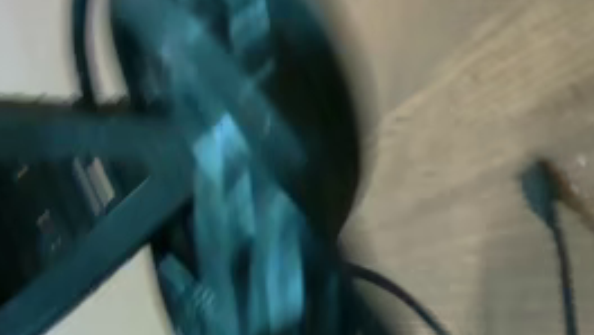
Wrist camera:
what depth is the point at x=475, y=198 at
33.9 centimeters
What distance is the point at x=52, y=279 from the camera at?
17.3 centimeters
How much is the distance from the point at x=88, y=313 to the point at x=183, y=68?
76.3 centimeters
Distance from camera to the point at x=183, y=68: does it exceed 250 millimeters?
no
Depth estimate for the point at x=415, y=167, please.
43.0 centimeters
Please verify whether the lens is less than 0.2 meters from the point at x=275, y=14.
yes
